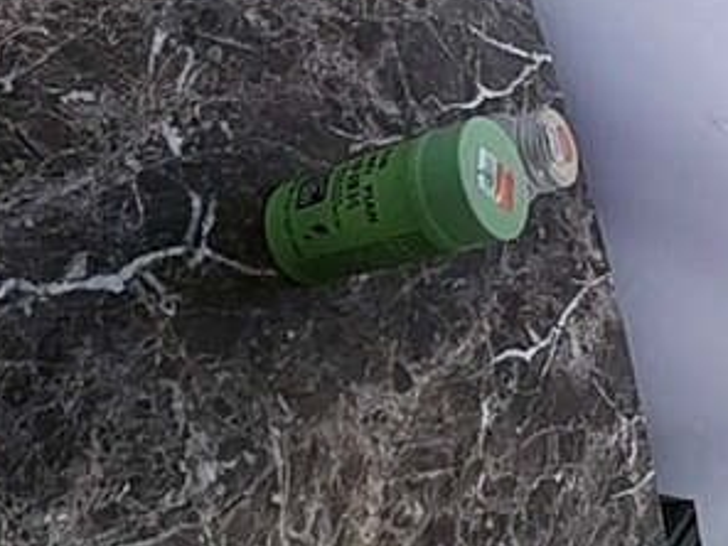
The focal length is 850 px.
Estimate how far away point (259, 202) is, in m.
0.37
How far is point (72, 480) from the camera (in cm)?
29.2
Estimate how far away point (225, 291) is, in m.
0.35
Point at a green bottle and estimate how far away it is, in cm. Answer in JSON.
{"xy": [394, 210], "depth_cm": 31.9}
